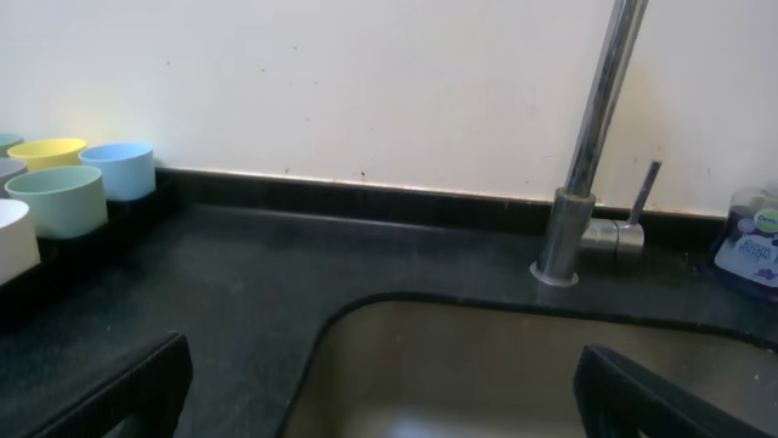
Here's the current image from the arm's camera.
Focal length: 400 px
Is the faucet to the gripper's left or to its right?
[a] left
[b] right
[b] right

Is the white cup @ column 20, row 256 to the gripper's left or to its right?
[a] left
[b] right
[a] left

Is the thin lever handle @ column 654, row 166 to the gripper's left or to its right?
[a] left
[b] right
[b] right

